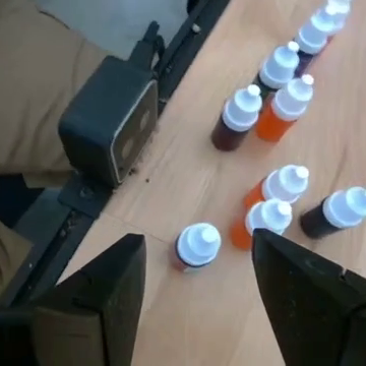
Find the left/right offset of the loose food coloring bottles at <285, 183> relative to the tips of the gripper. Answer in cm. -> About 4.3 centimeters to the right.
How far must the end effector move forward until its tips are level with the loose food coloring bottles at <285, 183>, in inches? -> 1.7 inches ahead.
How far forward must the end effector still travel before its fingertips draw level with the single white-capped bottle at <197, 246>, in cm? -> Still 2.1 centimeters.
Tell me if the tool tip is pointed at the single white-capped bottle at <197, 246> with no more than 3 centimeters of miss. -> Yep.
